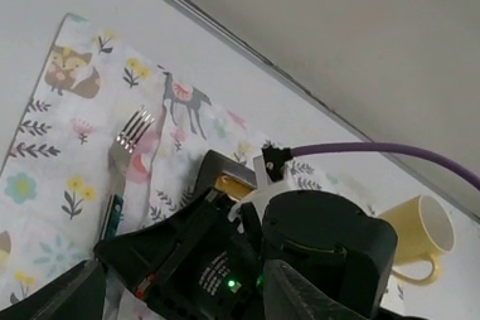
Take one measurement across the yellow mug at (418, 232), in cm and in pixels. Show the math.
Real size ≈ 10.5 cm
Edges: (410, 200), (431, 282)
Size in pixels = √((431 - 410)² + (282 - 200)²) = 85 px
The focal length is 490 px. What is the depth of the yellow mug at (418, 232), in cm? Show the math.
Depth = focal length · real size / size in pixels = 490 · 10.5 / 85 = 60.5 cm
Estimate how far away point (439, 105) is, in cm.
76.3
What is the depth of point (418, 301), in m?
0.72
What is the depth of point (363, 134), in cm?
83.4
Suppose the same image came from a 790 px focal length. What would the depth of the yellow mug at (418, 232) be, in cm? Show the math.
Depth = focal length · real size / size in pixels = 790 · 10.5 / 85 = 97.6 cm
